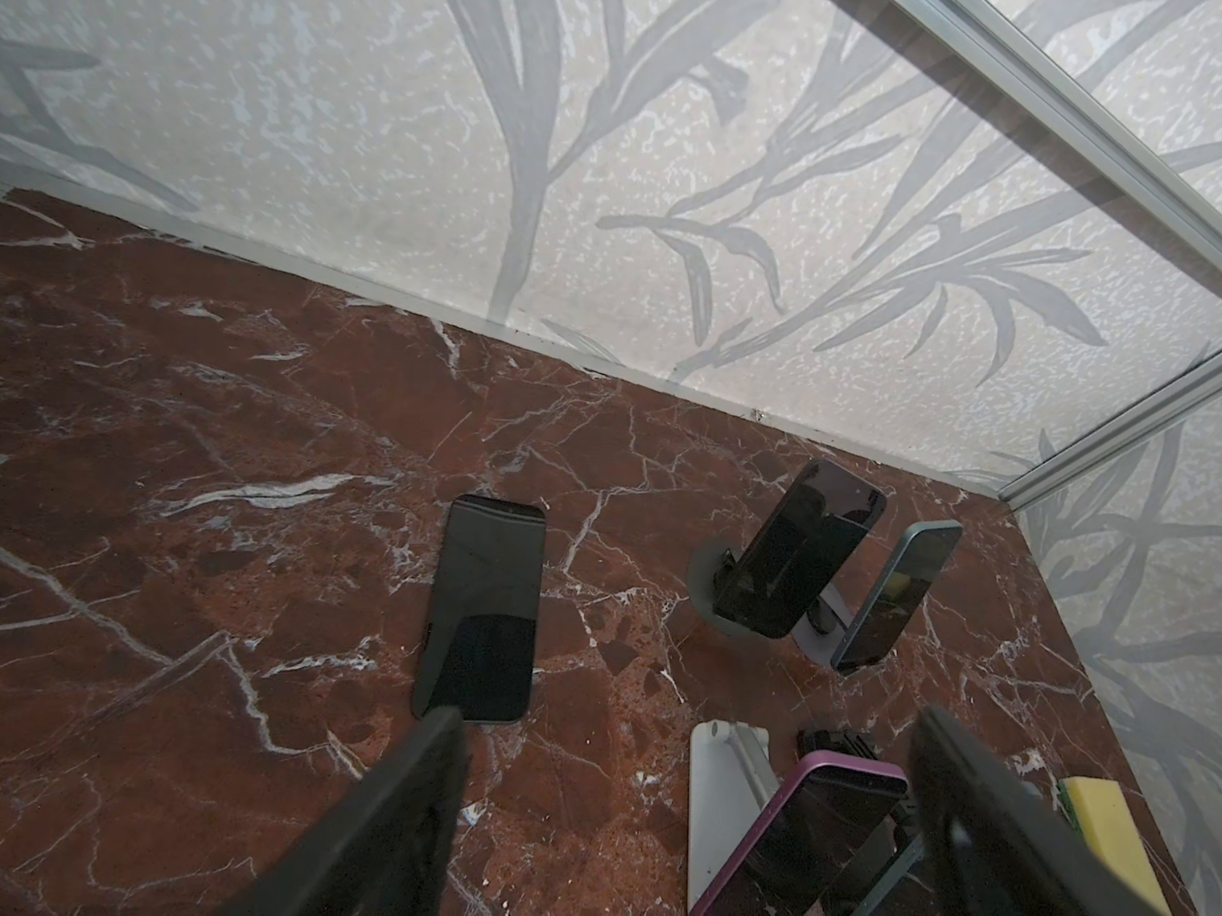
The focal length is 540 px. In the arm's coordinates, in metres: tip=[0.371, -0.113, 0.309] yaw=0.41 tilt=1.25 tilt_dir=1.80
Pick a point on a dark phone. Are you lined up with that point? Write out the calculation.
Dark phone: at (829, 508)
Going straight down, the gripper lands at: (415, 891)
Error right in the image ≈ 0.201 m
Error up in the image ≈ 0.202 m
Image right, in the arm's axes = (cos(yaw), sin(yaw)) = (cos(0.41), sin(0.41)) = (0.917, 0.399)
Image up, in the arm's axes = (-sin(yaw), cos(yaw)) = (-0.399, 0.917)
Move = error right × image right + error up × image up = 0.201 × (0.917, 0.399) + 0.202 × (-0.399, 0.917) = (0.104, 0.265) m
New position = tip + move = (0.371, -0.113) + (0.104, 0.265) = (0.475, 0.152) m
Length of the move = √(0.104² + 0.265²) = 0.285 m
Lined up (within 0.02 m)? 0.285 ≥ 0.02, so no
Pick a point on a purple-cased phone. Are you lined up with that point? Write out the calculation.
Purple-cased phone: at (839, 793)
Going straight down, the gripper lands at: (415, 891)
Error right in the image ≈ 0.181 m
Error up in the image ≈ 0.035 m
Image right, in the arm's axes = (cos(yaw), sin(yaw)) = (cos(0.41), sin(0.41)) = (0.917, 0.399)
Image up, in the arm's axes = (-sin(yaw), cos(yaw)) = (-0.399, 0.917)
Move = error right × image right + error up × image up = 0.181 × (0.917, 0.399) + 0.035 × (-0.399, 0.917) = (0.152, 0.104) m
New position = tip + move = (0.371, -0.113) + (0.152, 0.104) = (0.523, -0.009) m
Length of the move = √(0.152² + 0.104²) = 0.184 m
Lined up (within 0.02 m)? 0.184 ≥ 0.02, so no
